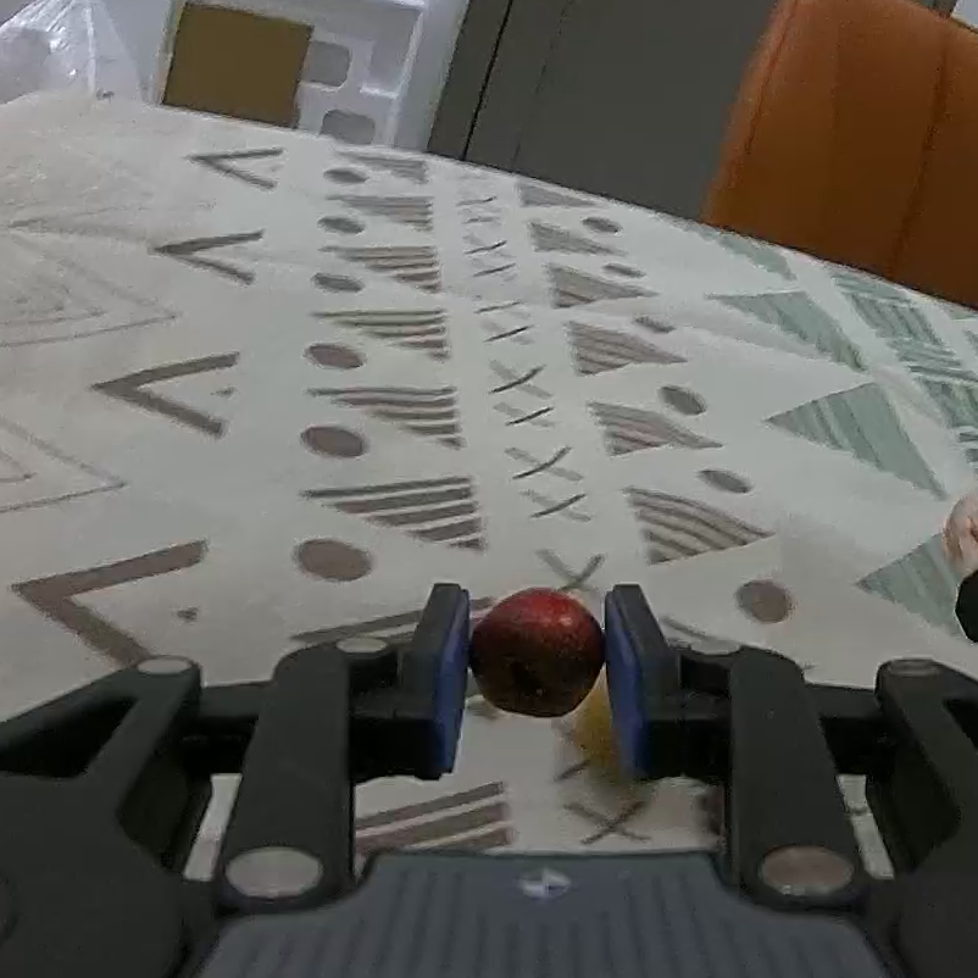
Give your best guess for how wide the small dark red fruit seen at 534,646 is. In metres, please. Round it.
0.02 metres

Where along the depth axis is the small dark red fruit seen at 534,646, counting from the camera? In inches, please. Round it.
5 inches

